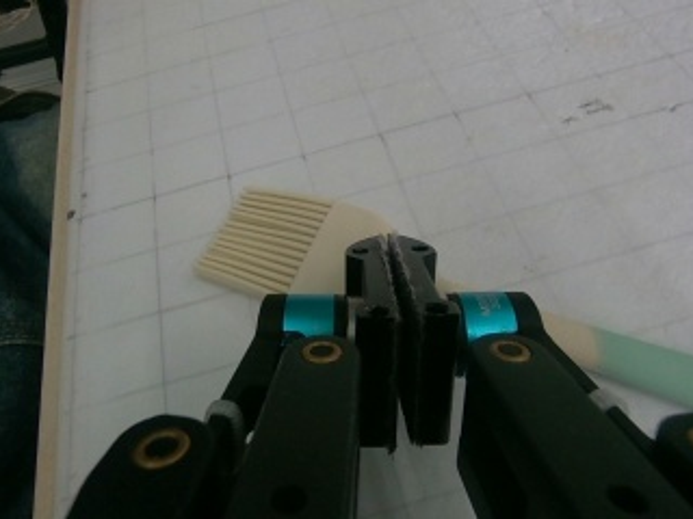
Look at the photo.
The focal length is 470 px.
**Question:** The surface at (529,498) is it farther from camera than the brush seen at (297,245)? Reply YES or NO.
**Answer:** NO

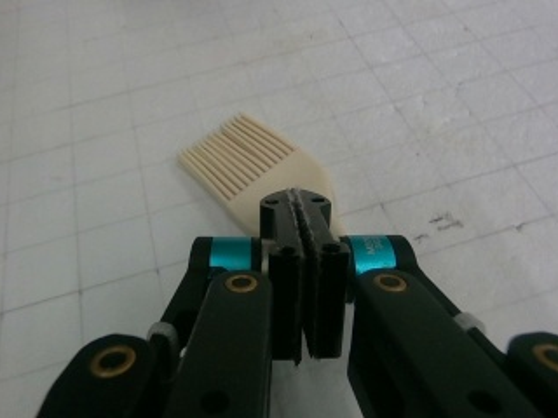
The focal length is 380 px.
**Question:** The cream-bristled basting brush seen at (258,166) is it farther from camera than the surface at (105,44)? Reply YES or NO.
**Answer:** NO

